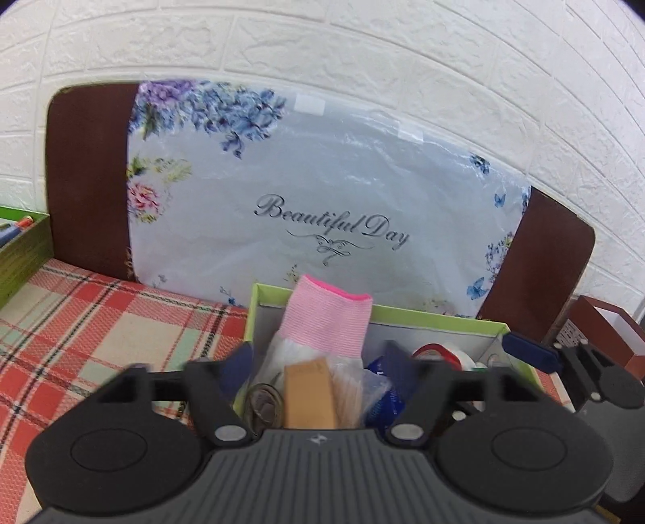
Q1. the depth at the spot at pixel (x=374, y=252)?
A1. About 0.346 metres.

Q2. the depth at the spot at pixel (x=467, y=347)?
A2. About 0.311 metres.

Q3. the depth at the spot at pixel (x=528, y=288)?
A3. About 0.387 metres.

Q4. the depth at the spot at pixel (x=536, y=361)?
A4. About 0.165 metres.

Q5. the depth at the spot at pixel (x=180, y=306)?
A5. About 0.341 metres.

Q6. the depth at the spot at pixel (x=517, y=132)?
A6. About 0.293 metres.

